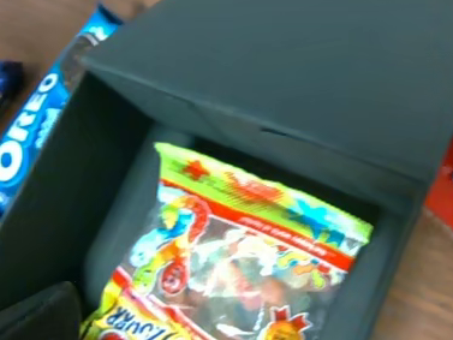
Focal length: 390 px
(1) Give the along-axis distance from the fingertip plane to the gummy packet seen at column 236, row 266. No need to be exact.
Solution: About 11cm
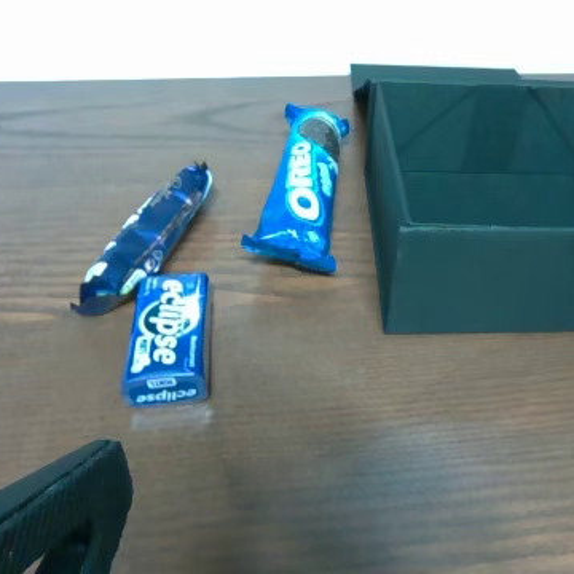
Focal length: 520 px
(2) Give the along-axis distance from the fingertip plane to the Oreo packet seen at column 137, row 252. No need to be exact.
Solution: About 22cm
